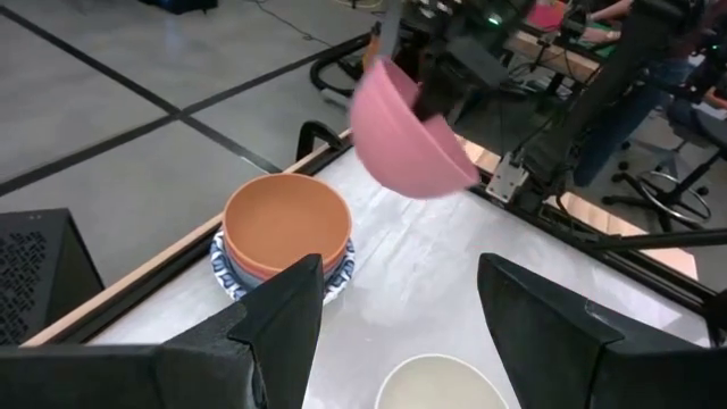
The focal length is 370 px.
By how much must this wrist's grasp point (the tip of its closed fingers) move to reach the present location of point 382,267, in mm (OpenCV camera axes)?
(14, 75, 474)

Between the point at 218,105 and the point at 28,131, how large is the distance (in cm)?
87.2

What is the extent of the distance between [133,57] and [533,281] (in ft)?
9.516

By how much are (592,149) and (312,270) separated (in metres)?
2.425

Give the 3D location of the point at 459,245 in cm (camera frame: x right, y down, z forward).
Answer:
(16.6, 6.8, 65.9)

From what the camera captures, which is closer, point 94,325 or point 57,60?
point 94,325

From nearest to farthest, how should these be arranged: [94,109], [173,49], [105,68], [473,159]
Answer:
[473,159] < [94,109] < [105,68] < [173,49]

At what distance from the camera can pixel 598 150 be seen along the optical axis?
2.089 m

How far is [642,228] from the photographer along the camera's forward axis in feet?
7.117

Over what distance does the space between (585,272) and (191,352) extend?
2.538 feet

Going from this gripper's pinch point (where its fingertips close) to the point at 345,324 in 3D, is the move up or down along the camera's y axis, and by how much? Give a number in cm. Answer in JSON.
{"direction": "down", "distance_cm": 13.8}

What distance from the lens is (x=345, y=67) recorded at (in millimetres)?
2880

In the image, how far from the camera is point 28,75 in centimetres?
197.6

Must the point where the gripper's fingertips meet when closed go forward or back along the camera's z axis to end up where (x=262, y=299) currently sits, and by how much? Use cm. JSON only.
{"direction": "back", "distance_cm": 3.5}

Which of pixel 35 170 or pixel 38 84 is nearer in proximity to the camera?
pixel 35 170

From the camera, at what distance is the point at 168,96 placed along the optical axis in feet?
6.868

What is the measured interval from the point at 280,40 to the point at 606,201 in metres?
2.710

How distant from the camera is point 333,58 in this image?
9.643 feet

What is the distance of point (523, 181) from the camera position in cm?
72.9

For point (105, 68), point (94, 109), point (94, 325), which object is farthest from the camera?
point (105, 68)

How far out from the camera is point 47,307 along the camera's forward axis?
62.5 centimetres

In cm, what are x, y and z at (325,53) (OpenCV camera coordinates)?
(-34.6, -128.5, 305.8)

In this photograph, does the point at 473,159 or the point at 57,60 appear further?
the point at 57,60

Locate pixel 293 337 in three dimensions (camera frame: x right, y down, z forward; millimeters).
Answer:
(-15, 27, 77)

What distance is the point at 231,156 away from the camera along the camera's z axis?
185.0cm

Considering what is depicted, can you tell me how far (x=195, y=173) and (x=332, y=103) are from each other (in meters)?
1.079

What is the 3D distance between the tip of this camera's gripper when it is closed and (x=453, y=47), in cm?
29.4
